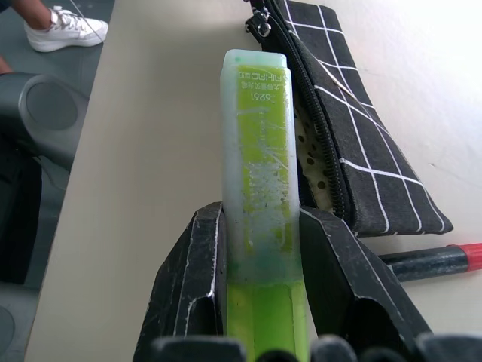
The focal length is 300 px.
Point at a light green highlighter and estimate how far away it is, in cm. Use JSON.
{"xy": [256, 143], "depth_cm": 9.6}
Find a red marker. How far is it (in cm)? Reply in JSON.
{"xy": [431, 260], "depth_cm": 17.6}
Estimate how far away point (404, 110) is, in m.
0.25
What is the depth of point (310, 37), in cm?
22.8
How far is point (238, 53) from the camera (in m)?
0.10
